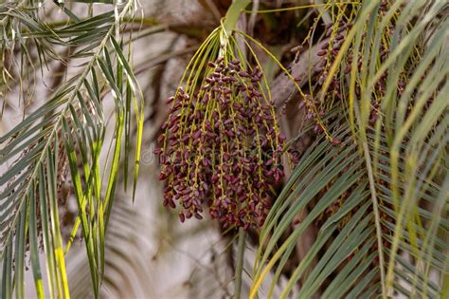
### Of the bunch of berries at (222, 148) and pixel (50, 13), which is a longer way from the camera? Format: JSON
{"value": "pixel (50, 13)"}

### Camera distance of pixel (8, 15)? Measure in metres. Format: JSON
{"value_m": 1.88}

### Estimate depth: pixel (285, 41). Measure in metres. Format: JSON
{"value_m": 2.42}

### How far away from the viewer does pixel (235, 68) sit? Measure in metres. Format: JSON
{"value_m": 1.90}

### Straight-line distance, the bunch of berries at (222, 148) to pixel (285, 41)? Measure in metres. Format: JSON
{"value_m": 0.61}

